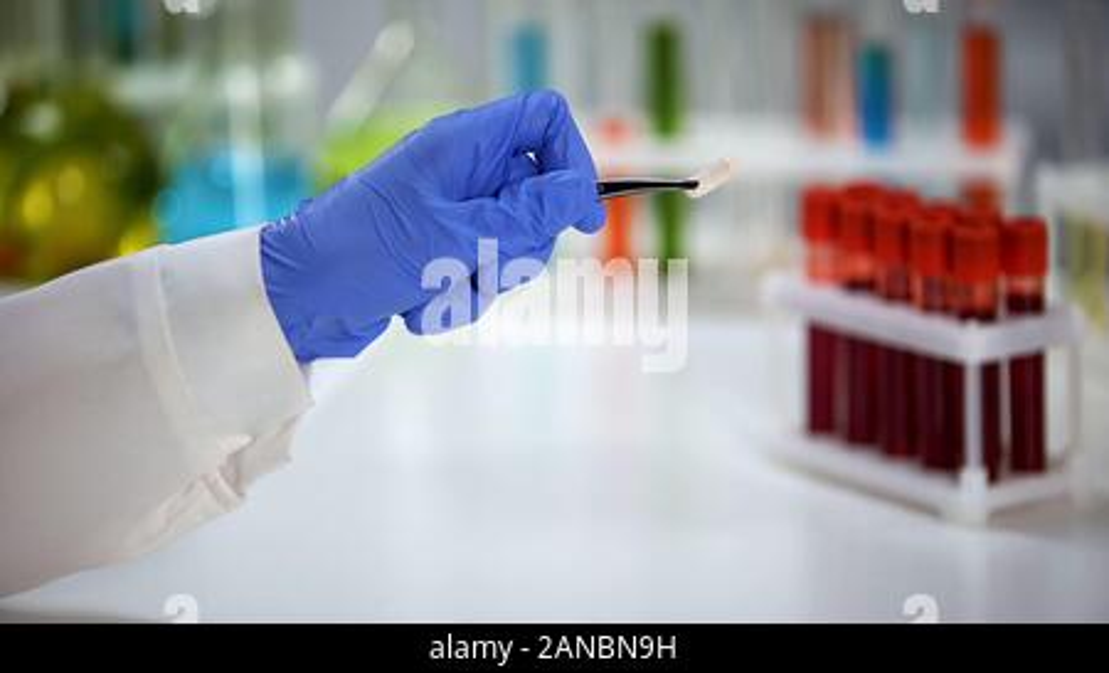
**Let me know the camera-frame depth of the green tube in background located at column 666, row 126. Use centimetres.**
170.8 centimetres.

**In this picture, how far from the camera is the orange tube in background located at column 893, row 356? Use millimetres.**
1361 millimetres.

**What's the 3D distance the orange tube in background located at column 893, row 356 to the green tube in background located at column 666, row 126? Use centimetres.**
37.8 centimetres.

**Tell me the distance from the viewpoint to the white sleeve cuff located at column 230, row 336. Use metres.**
1.191 metres.

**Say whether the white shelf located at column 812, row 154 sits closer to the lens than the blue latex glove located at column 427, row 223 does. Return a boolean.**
False

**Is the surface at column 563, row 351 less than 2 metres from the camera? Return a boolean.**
True

